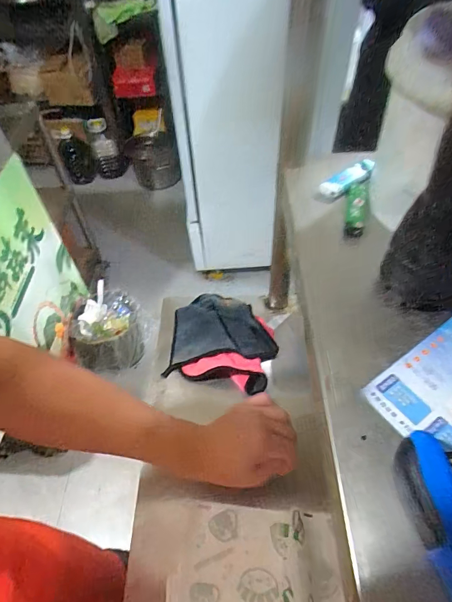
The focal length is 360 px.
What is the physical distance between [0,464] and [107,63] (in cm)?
175.7

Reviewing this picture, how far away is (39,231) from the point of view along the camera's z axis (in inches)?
43.02

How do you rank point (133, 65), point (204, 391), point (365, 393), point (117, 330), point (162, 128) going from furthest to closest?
point (162, 128)
point (133, 65)
point (117, 330)
point (204, 391)
point (365, 393)

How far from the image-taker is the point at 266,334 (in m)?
0.61

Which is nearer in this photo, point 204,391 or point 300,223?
point 300,223

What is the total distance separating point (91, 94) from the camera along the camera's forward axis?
6.017 feet

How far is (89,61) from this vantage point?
1697 millimetres

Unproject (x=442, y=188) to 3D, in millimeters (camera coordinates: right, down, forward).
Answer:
(147, -77, 246)

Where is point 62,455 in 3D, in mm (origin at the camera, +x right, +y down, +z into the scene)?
(-581, 549, 1278)

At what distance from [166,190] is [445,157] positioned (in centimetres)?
205.5

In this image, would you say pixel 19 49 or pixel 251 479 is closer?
pixel 251 479

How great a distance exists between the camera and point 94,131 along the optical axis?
1942 millimetres

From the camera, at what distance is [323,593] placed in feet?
1.28

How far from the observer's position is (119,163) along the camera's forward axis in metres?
2.08

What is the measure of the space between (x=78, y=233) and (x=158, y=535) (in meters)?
1.52

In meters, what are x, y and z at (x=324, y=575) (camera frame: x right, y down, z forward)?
(0.108, 0.303, 0.397)

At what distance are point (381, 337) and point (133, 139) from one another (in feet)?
6.58

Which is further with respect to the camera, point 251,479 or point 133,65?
point 133,65

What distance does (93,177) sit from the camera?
210.6cm

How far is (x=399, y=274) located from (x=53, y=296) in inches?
44.60

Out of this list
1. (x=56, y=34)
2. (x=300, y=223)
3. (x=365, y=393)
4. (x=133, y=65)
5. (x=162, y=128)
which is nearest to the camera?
(x=365, y=393)

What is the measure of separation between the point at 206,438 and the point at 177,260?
143.5 centimetres

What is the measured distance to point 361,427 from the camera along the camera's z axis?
0.25 m
